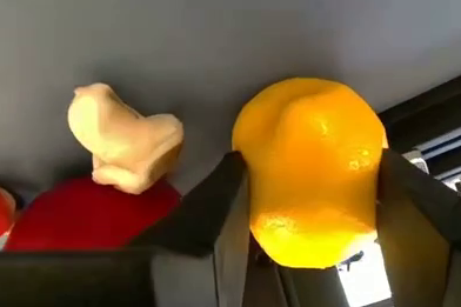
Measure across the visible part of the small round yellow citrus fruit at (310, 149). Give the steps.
Actual span ≈ 5.2 cm
Edge pixels: (295, 77), (335, 265)
Span in pixels = √((335 − 295)² + (265 − 77)²) = 192 px
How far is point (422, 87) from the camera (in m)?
0.145
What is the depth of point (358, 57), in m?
0.119
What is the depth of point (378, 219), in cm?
8.3
